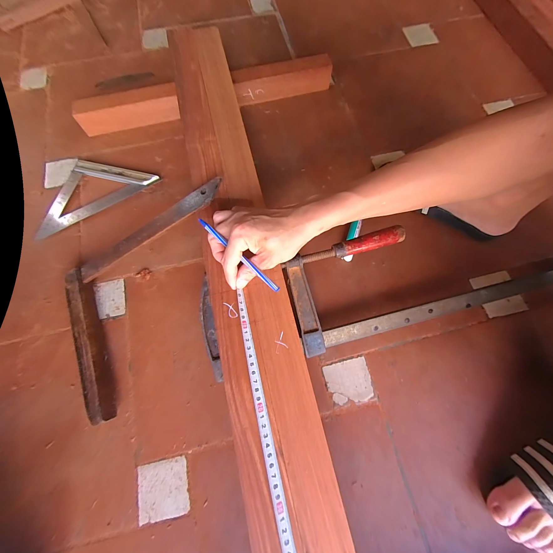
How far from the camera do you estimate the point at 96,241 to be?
476 mm

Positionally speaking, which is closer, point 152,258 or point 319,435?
point 319,435

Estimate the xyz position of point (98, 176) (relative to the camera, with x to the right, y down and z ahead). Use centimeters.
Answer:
(-36.8, -20.8, 51.7)

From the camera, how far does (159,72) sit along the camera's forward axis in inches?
23.93

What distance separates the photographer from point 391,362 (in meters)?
0.41

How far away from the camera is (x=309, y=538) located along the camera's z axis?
26.1cm

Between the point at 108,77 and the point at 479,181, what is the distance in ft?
2.58

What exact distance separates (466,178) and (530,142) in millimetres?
55

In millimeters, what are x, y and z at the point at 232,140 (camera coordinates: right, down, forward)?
(-75, -230, 423)

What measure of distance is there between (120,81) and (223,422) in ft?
2.52

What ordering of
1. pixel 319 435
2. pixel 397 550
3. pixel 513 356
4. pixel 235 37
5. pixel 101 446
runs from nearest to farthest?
pixel 319 435 → pixel 397 550 → pixel 101 446 → pixel 513 356 → pixel 235 37

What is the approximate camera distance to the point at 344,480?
35.5 centimetres

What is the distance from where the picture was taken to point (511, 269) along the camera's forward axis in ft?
1.51

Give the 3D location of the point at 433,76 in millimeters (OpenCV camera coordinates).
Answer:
(393, -501, 624)

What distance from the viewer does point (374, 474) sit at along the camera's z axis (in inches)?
14.27

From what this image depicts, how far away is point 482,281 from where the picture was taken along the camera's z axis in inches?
17.52

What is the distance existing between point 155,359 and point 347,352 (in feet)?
1.04

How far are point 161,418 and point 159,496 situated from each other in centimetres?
9.9

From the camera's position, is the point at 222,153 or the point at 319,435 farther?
the point at 222,153

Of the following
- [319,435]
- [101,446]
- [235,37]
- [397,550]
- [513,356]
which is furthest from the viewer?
[235,37]

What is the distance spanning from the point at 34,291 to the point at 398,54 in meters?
0.98

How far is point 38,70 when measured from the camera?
594mm

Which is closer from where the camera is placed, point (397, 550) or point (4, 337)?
point (397, 550)
